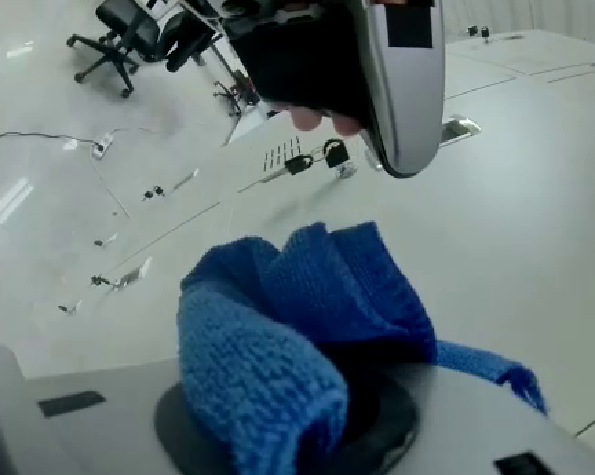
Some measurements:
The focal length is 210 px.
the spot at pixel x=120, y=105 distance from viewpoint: 107 cm
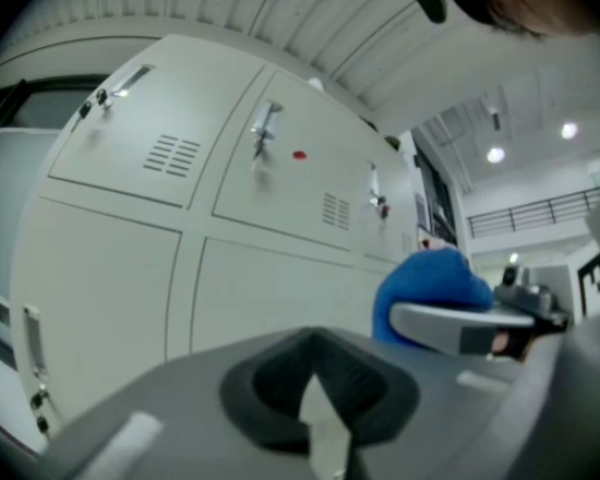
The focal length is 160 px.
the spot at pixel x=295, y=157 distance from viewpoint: 29 cm
